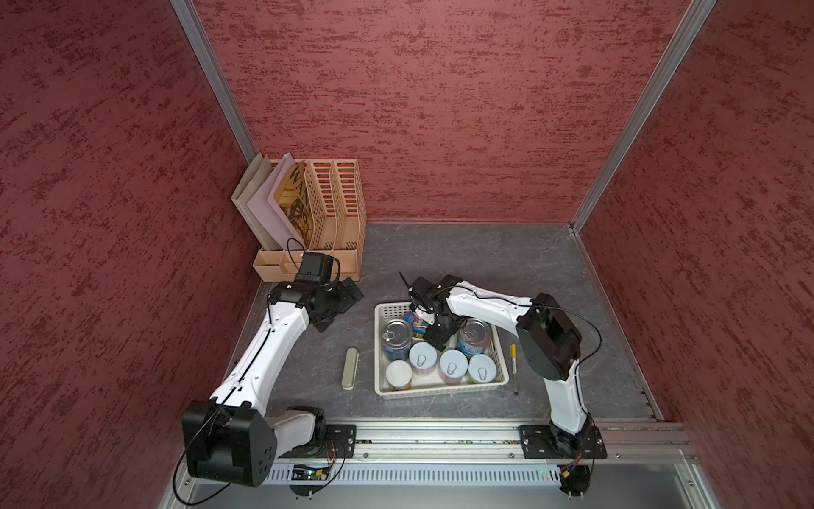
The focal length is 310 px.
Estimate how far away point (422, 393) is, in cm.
79.7
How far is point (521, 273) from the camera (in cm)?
108.7
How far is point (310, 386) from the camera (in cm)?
84.1
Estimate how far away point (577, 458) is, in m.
0.733
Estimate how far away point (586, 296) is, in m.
1.030
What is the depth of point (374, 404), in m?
0.811
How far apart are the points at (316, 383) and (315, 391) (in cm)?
2.1
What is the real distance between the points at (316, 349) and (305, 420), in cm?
30.3
